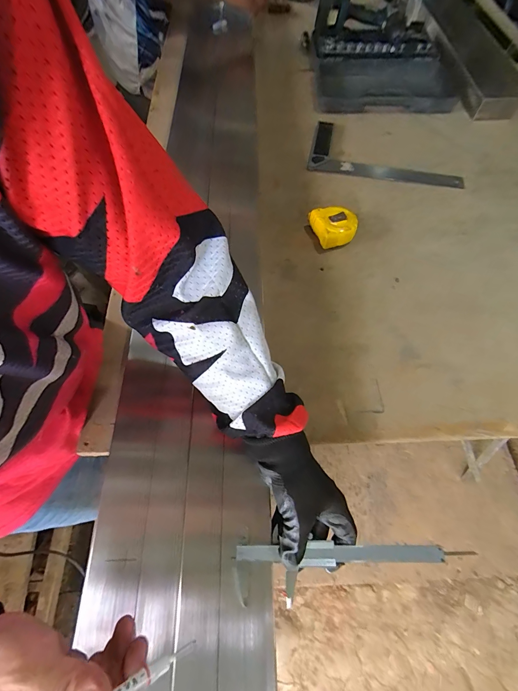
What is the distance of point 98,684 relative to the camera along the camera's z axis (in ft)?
0.604

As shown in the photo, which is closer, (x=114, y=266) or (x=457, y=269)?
(x=114, y=266)

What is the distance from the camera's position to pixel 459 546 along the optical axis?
0.980m

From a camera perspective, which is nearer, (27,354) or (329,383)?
(27,354)

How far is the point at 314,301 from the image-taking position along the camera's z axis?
55.7 centimetres

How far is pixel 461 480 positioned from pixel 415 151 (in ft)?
3.518

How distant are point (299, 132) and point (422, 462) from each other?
3.734 ft

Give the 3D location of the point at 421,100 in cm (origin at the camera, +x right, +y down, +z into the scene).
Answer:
(41.5, -62.1, 81.3)

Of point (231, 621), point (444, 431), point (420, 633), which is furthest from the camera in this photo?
point (420, 633)

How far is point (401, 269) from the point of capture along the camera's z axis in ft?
1.949

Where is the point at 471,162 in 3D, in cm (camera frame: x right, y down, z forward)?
(47.8, -41.0, 71.3)

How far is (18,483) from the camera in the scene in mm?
389

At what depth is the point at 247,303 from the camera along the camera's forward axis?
0.314 metres

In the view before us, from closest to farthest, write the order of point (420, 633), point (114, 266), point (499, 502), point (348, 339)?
point (114, 266), point (348, 339), point (420, 633), point (499, 502)

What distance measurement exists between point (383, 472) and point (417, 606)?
412 millimetres

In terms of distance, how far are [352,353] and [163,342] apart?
313 mm

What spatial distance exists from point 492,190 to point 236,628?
912 mm

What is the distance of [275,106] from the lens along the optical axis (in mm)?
984

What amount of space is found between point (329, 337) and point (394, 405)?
0.146 meters

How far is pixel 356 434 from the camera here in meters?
0.441

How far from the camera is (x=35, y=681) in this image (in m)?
0.182

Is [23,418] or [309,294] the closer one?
[23,418]

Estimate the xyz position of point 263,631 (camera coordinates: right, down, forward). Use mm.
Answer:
(5, 294, 307)
